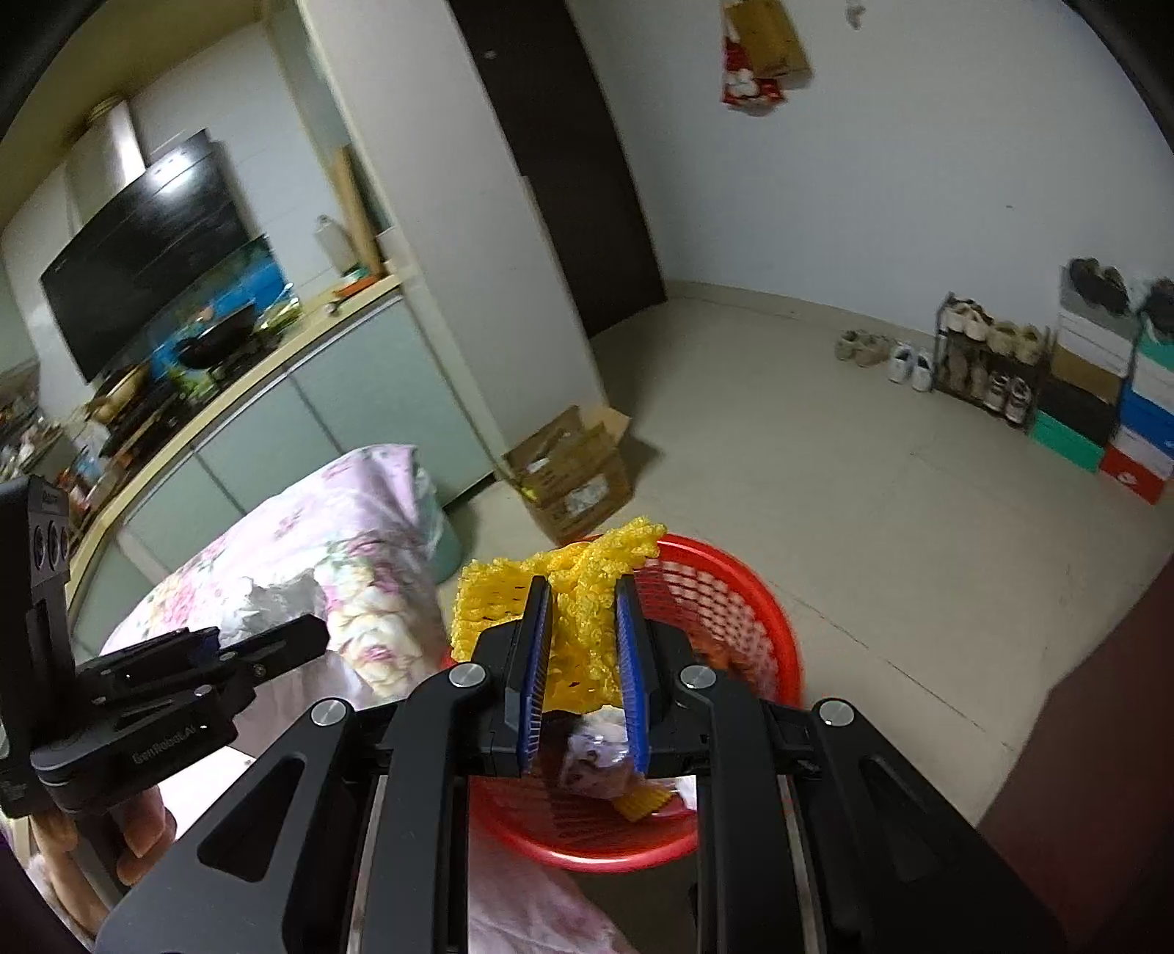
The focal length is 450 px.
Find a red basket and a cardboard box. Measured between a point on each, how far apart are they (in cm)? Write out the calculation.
Red basket: pixel (698, 591), depth ≈ 28.2 cm
Cardboard box: pixel (569, 472), depth ≈ 112.0 cm
Offset in the image plane ≈ 14.6 cm
Depth offset = 112.0 − 28.2 = 83.8 cm
Total distance = √(offset in the image plane² + depth offset²) = √(14.6² + 83.8²) = 85.1 cm
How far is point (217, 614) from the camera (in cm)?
34.9
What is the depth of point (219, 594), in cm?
37.0
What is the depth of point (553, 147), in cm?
163.7
